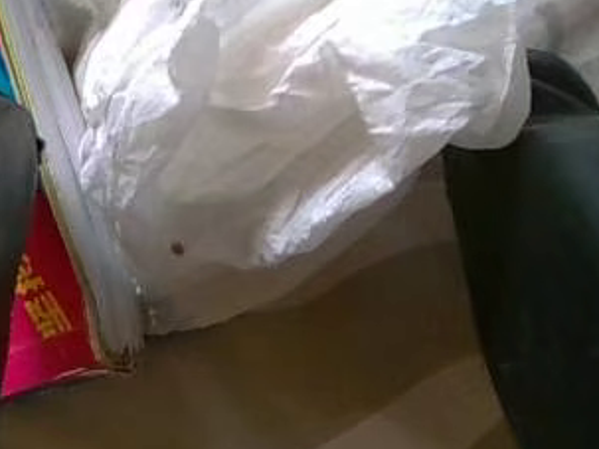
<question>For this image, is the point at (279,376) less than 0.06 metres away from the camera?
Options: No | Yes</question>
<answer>No</answer>
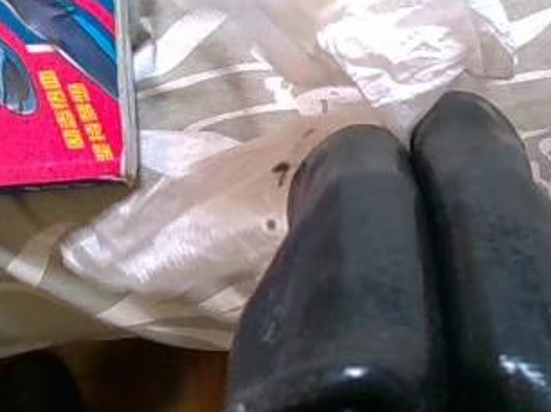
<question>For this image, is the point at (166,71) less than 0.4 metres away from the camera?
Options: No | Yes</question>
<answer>Yes</answer>
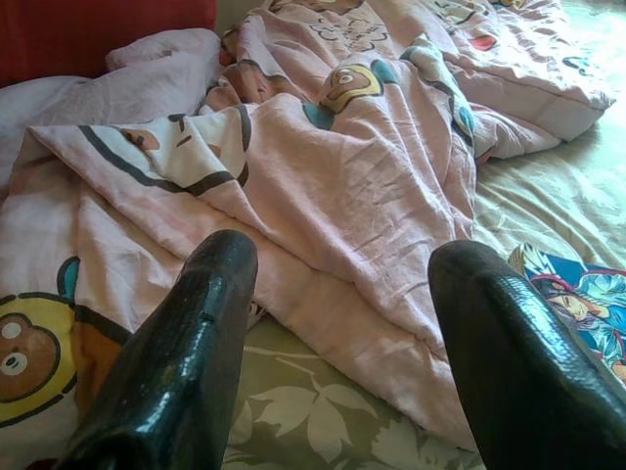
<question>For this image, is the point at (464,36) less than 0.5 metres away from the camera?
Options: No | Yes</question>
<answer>No</answer>
